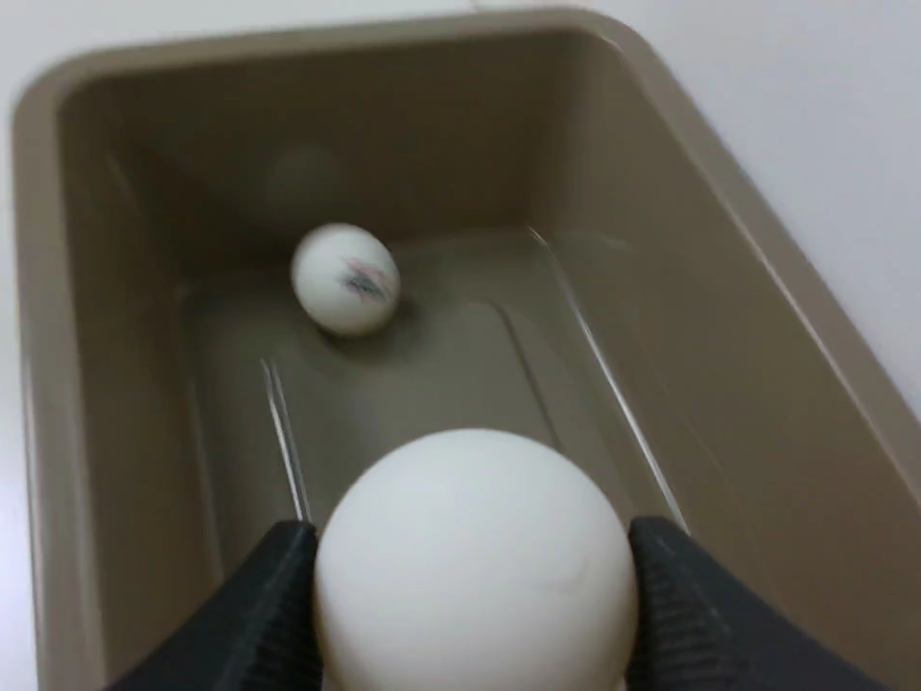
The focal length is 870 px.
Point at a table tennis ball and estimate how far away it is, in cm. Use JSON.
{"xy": [477, 591], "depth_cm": 9.1}
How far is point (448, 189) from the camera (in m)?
0.35
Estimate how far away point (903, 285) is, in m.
0.25
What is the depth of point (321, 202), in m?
0.34
